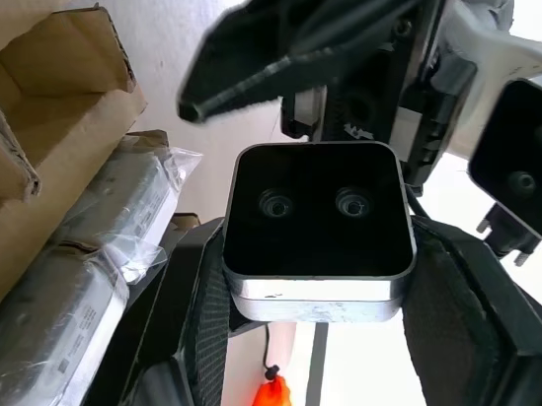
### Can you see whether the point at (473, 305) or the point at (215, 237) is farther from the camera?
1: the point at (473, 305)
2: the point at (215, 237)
2

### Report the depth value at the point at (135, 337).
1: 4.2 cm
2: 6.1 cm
2

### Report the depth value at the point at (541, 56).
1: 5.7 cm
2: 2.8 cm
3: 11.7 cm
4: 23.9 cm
3

